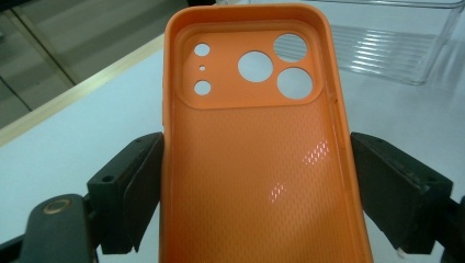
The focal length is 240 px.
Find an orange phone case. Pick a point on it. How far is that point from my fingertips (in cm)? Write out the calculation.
Where the fingertips would meet: at (253, 147), depth ≈ 11.4 cm
Orange phone case: at (260, 199), depth ≈ 8.7 cm
Forward = object depth - fingertip depth = 8.7 - 11.4 = -2.7 cm
Right of the fingertips ≈ 0.0 cm
Down from the fingertips ≈ 1.8 cm
Distance = sqrt(forward^2 + right^2 + down^2) = sqrt((-2.7)^2 + 0.0^2 + 1.8^2) = 3.2 cm
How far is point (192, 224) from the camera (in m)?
0.085
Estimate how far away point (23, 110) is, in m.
1.150
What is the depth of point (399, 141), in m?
0.187
